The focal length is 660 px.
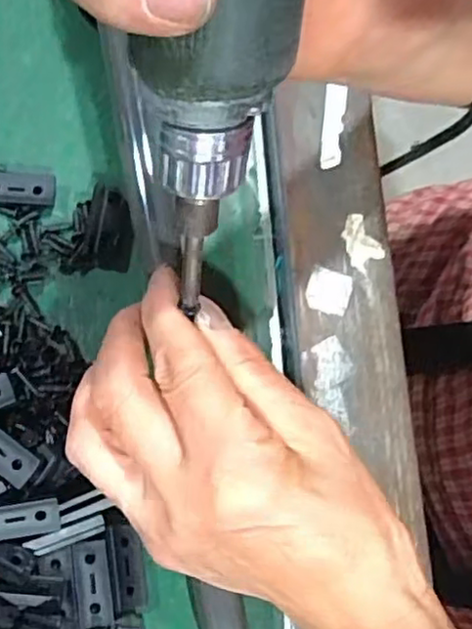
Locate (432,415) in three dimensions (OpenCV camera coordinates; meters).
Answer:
(0.115, 0.065, 0.420)

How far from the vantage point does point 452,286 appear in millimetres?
456

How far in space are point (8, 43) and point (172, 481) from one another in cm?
24.8

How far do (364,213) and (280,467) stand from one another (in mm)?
162

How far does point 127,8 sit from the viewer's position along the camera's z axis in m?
0.144

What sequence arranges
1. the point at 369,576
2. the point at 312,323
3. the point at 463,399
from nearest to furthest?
the point at 369,576, the point at 312,323, the point at 463,399

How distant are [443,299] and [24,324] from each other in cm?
27.8

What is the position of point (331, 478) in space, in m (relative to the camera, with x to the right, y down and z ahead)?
(0.029, 0.052, 0.208)

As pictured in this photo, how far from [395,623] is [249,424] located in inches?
3.21

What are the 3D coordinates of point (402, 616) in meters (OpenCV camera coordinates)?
(0.053, 0.098, 0.211)

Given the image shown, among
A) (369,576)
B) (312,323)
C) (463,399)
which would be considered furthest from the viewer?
(463,399)

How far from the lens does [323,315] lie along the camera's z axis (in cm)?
30.4

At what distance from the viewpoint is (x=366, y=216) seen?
32.4cm

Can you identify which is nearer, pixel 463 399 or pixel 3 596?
pixel 3 596

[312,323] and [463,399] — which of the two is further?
[463,399]

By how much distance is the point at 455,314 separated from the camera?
43.6cm

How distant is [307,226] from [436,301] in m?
0.171

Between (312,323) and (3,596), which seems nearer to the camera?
(3,596)

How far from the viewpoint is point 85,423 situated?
8.74 inches

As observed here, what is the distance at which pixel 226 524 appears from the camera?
0.193 m

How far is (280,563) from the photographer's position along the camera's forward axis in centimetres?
20.3

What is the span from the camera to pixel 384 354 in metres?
0.304
